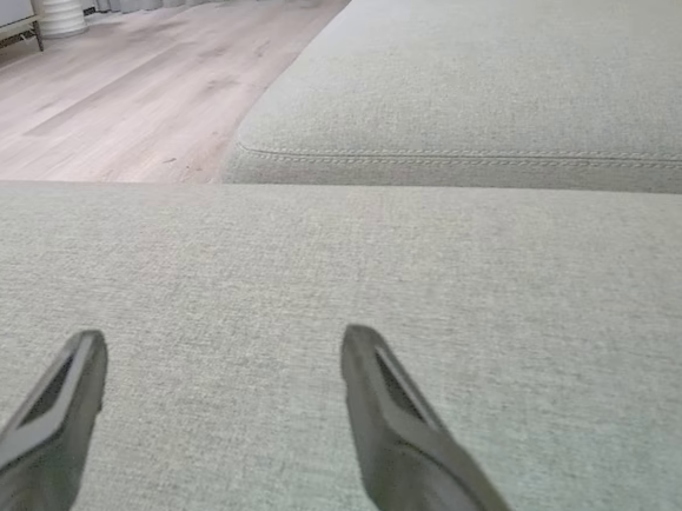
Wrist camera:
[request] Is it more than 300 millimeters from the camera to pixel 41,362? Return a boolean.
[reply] False
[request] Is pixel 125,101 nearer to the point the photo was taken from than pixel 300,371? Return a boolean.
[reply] False
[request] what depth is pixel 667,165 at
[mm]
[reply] Maybe 448 millimeters.
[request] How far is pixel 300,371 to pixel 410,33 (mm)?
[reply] That's roughly 565 millimeters.
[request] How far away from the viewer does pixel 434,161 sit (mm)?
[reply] It's about 470 millimeters away.
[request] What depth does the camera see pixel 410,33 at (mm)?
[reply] Close to 667 millimeters.
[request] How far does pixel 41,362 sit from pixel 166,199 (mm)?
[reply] They're about 159 millimeters apart.
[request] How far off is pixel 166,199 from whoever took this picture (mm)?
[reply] About 324 millimeters from the camera.
